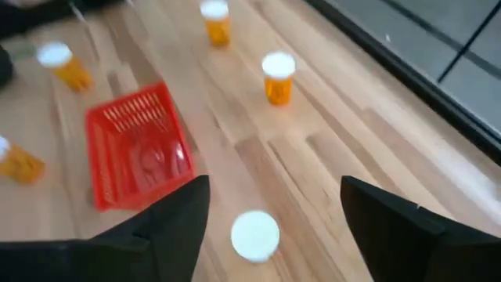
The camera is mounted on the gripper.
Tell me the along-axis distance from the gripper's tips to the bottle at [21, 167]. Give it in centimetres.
approximately 20.5 centimetres

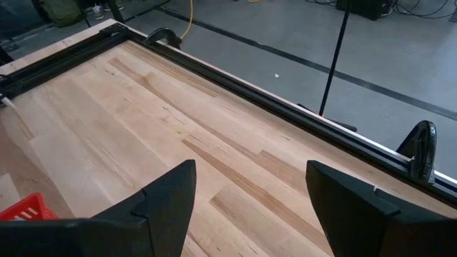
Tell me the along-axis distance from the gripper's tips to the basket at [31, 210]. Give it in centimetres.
approximately 12.7 centimetres

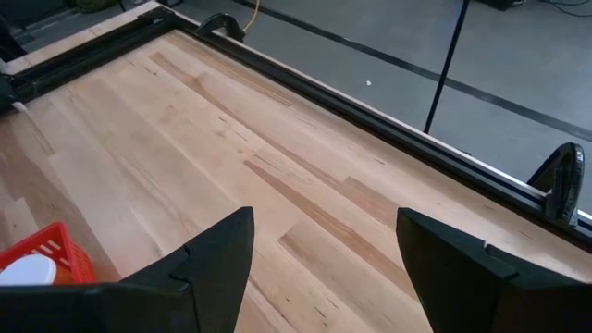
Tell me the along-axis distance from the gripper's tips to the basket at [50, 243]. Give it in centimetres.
approximately 14.1 centimetres

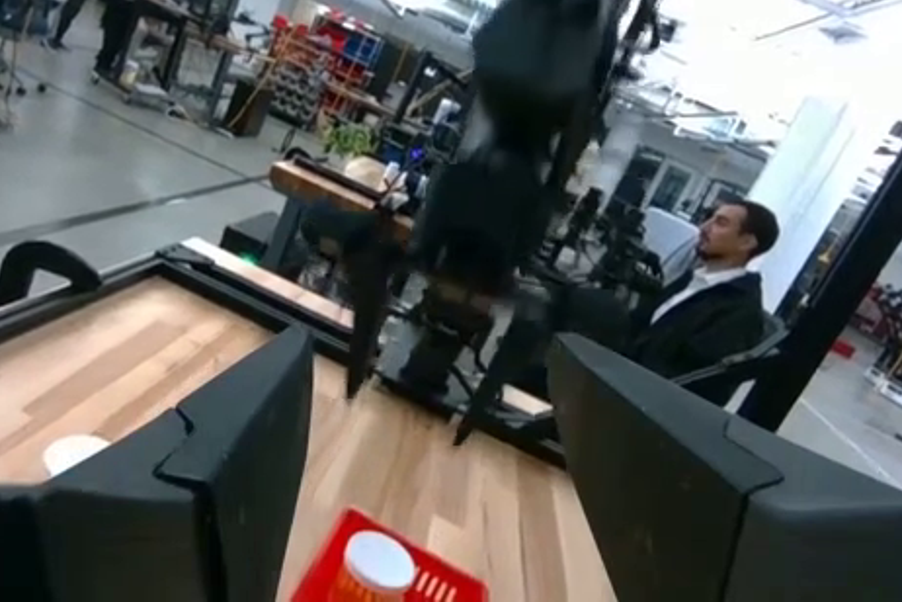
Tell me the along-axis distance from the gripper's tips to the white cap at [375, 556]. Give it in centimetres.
approximately 21.2 centimetres

